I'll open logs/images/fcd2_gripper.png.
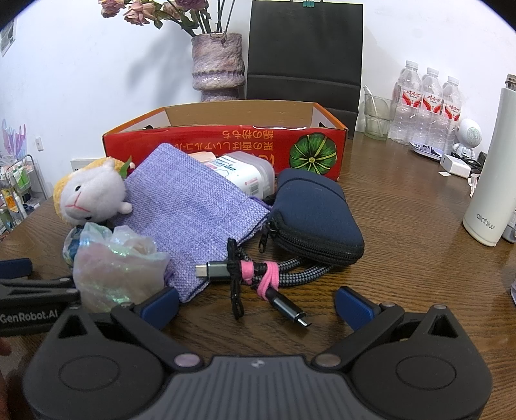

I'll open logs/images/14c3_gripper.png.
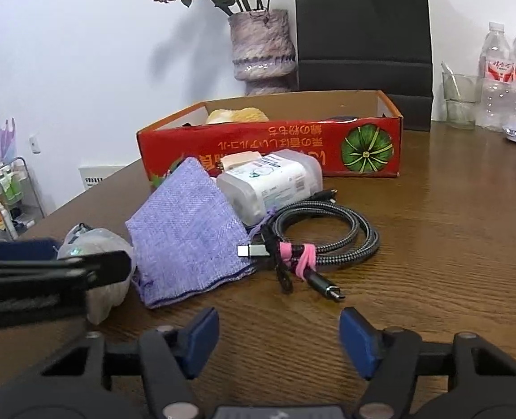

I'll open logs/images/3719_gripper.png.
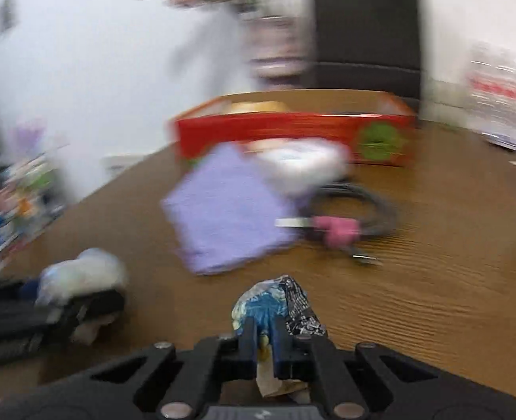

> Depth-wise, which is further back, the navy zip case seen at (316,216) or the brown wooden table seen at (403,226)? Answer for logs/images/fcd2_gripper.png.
The brown wooden table
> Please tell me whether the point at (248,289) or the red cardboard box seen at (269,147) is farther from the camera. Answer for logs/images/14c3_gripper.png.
The red cardboard box seen at (269,147)
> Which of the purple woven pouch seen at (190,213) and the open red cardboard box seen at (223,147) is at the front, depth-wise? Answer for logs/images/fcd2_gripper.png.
The purple woven pouch
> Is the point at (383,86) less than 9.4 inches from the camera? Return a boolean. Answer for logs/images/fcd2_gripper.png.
False
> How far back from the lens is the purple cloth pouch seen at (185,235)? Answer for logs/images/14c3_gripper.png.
10.7 inches
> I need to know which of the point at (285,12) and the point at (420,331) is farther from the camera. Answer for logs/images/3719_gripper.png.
The point at (285,12)
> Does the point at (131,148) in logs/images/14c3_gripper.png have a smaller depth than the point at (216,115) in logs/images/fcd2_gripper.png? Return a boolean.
False
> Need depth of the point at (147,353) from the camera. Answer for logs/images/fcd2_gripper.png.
2.1 inches
